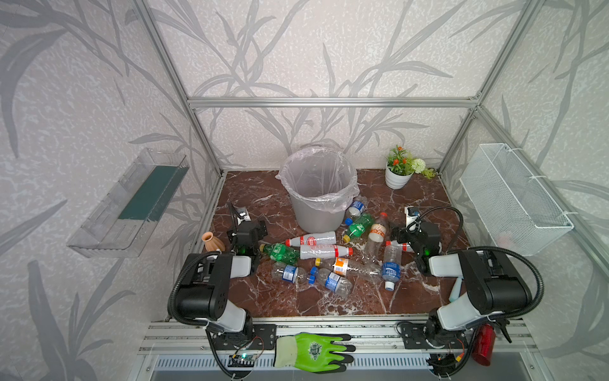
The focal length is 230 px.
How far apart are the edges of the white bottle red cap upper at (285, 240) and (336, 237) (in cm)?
20.6
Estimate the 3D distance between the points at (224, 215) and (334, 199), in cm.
57.0
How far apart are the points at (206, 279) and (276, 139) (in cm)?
75.7
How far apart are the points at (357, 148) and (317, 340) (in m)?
0.837
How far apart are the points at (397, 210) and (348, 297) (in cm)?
45.9
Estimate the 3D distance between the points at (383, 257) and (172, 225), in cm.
82.5
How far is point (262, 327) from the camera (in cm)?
76.6
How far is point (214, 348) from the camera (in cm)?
70.4
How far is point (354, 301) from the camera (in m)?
0.826
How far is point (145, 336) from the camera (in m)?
0.760
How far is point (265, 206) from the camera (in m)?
1.087
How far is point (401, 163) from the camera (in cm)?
104.7
